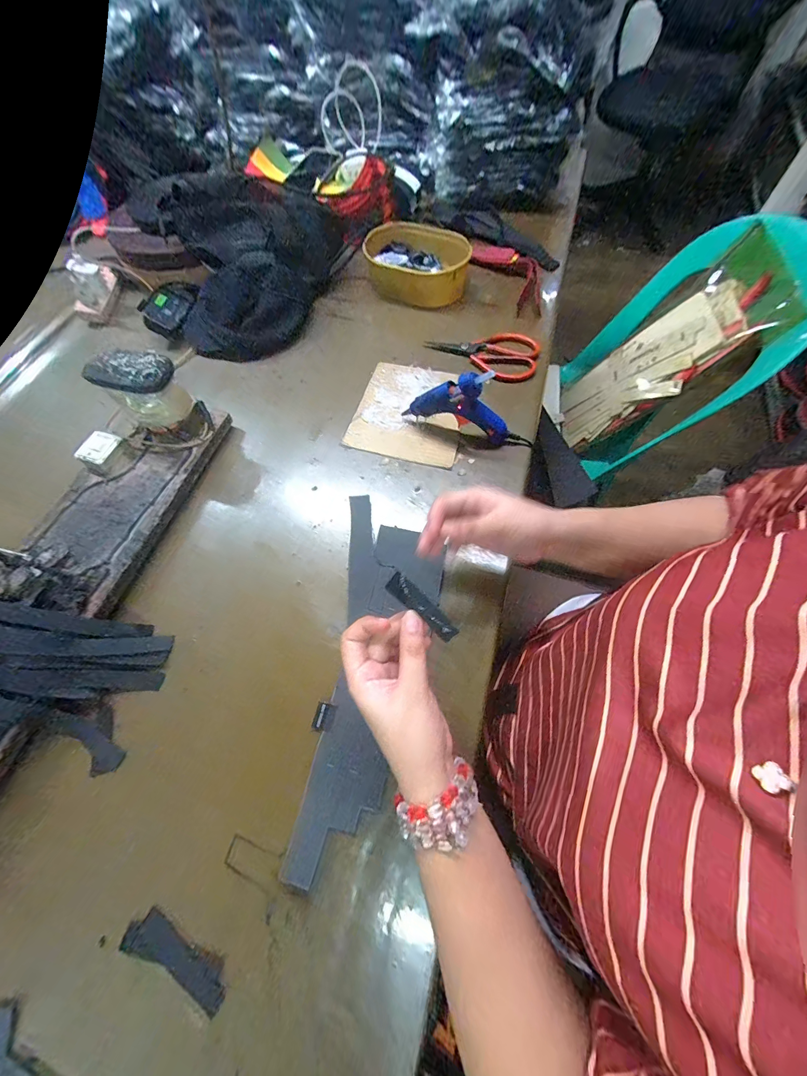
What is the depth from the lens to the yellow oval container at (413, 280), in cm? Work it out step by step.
Opposite edges: (362, 253), (472, 253)
True span parallel to the image plane ~ 19.0 cm
Apparent span = 472 - 362 = 110 px
Focal length ~ 340 px
Distance from the camera = focal length * true span / apparent span = 340 * 19.0 / 110 = 58.7 cm
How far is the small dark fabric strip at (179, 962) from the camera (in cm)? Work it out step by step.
Opposite edges: (128, 926), (225, 998)
True span parallel to the image plane ~ 9.8 cm
Apparent span = sqrt((225 - 128)**2 + (998 - 926)**2) = 121 px
Distance from the camera = focal length * true span / apparent span = 340 * 9.8 / 121 = 27.5 cm
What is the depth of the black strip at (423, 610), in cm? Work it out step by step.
Opposite edges: (389, 578), (455, 636)
True span parallel to the image plane ~ 6.4 cm
Apparent span = sqrt((455 - 389)**2 + (636 - 578)**2) = 88 px
Distance from the camera = focal length * true span / apparent span = 340 * 6.4 / 88 = 24.7 cm
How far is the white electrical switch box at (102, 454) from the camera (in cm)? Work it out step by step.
Opposite edges: (88, 436), (126, 471)
True span parallel to the image plane ~ 6.7 cm
Apparent span = sqrt((126 - 88)**2 + (471 - 436)**2) = 52 px
Distance from the camera = focal length * true span / apparent span = 340 * 6.7 / 52 = 43.8 cm
